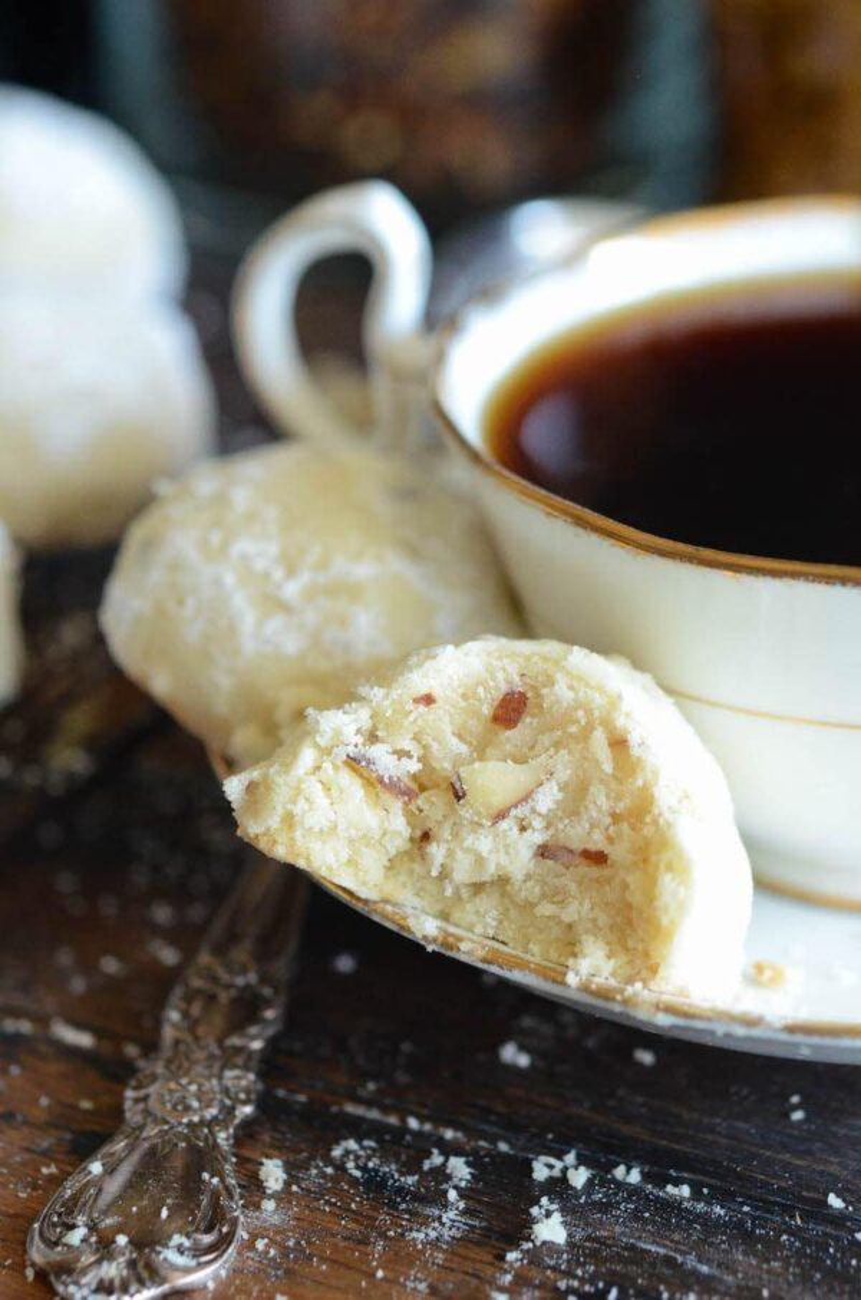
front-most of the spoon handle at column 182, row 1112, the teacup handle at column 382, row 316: The spoon handle.
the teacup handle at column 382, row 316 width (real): 3 cm.
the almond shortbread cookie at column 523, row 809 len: 4 cm.
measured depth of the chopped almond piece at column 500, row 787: 18 cm.
